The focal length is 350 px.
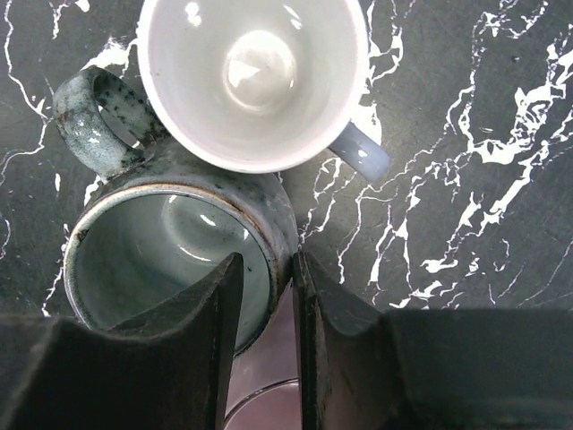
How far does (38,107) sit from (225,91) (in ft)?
0.341

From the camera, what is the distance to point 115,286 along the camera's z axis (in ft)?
0.494

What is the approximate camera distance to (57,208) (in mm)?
207

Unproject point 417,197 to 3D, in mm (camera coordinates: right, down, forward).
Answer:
(79, -13, 213)

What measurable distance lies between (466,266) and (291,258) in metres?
0.145

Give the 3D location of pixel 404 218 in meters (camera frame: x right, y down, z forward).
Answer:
(0.072, 0.000, 0.217)

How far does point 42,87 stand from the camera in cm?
18.5

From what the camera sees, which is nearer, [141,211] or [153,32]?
[153,32]

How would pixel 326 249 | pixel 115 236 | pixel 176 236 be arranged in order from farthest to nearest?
pixel 326 249 → pixel 176 236 → pixel 115 236

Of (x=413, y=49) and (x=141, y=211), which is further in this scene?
(x=413, y=49)

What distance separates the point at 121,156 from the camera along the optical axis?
0.127 metres

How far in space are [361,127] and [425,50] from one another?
5.2 cm

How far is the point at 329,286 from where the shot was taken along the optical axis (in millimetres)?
101

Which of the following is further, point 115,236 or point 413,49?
point 413,49

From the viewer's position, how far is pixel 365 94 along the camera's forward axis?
0.633ft

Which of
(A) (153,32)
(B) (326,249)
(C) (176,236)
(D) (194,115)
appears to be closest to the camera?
(A) (153,32)

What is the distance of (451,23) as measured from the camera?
0.599 feet

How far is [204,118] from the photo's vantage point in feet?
0.409

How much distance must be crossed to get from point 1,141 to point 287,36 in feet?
0.549

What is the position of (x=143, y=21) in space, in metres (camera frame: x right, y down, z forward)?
(-0.040, -0.055, 0.098)

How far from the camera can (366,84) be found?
0.627 feet

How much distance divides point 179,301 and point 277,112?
12.0 cm

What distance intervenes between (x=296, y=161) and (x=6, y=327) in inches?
3.62
